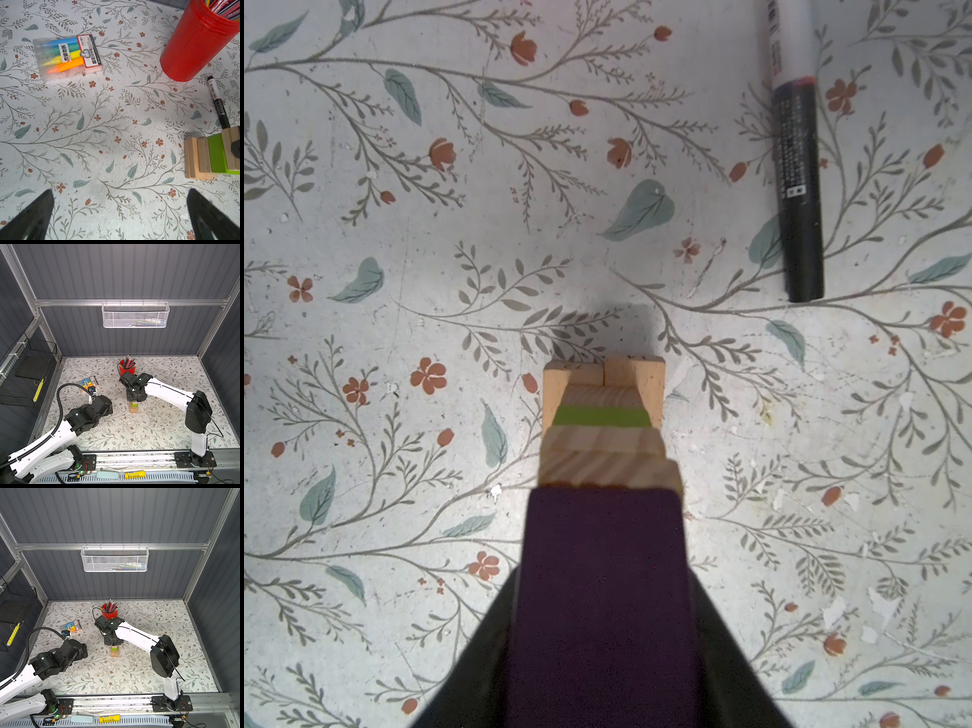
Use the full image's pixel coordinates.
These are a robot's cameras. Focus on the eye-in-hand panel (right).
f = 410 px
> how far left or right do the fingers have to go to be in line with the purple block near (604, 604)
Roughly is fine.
1 mm to the right
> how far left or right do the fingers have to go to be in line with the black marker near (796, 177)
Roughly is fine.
80 mm to the right
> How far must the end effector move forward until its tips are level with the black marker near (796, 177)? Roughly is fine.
116 mm
